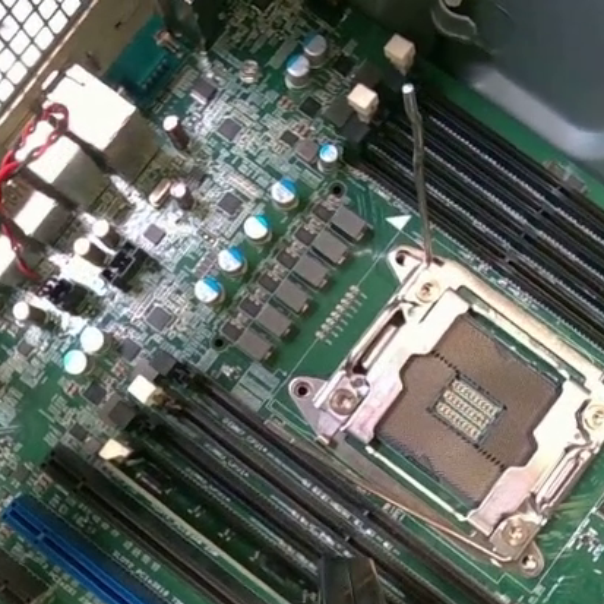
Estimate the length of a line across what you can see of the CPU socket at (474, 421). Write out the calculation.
Real size ≈ 8.5 cm
Endpoints: (361, 337), (569, 491)
Size in the image = √((569 - 361)² + (491 - 337)²) = 259 px
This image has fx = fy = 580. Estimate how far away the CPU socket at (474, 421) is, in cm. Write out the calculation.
Distance = focal length × real size / size in the image = 580 × 8.5 / 259 = 19.0 cm
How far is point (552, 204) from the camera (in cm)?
19.7
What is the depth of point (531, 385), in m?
0.192
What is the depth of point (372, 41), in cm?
20.3
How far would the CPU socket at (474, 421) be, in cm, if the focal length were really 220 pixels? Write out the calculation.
Distance = focal length × real size / size in the image = 220 × 8.5 / 259 = 7.2 cm
